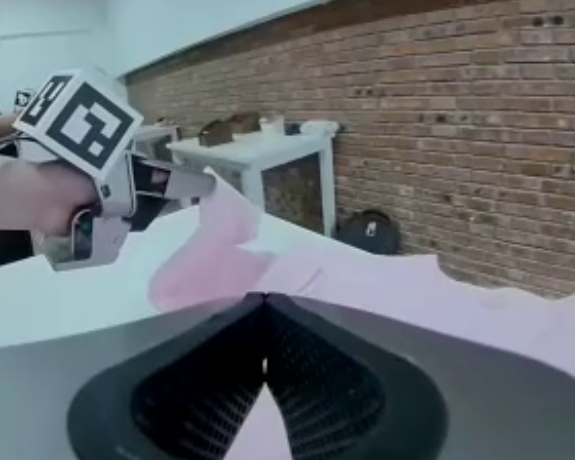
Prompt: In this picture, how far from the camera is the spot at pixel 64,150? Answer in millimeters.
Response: 186

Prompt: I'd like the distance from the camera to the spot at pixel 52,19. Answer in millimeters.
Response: 2601

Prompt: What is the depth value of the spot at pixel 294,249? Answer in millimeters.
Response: 533

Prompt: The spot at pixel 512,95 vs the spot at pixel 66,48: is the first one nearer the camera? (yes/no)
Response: yes

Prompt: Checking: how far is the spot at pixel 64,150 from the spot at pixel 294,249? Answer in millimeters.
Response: 396

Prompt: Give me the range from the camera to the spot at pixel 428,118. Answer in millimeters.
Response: 1197

